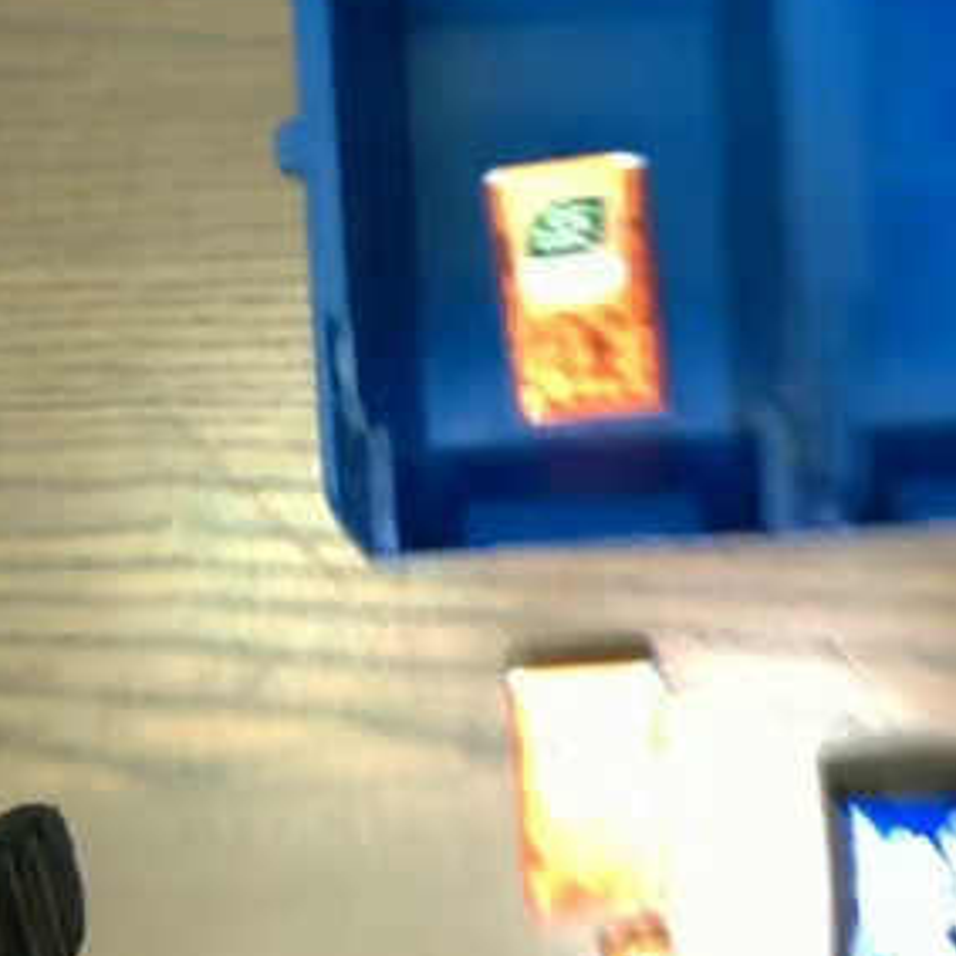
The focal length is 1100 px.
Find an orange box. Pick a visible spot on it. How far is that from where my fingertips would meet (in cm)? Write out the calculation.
Where the fingertips would meet: at (585, 888), depth ≈ 9.6 cm
Orange box: at (572, 204), depth ≈ 26.3 cm
Forward = object depth − fingertip depth = 26.3 − 9.6 = 16.7 cm
Right of the fingertips ≈ -0.3 cm
Down from the fingertips ≈ -10.3 cm
Distance = √(forward² + right² + down²) = √(16.7² + (-0.3)² + (-10.3)²) = 19.6 cm
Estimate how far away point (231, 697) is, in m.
0.29
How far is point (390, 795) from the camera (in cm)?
29.3
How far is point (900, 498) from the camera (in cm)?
26.3
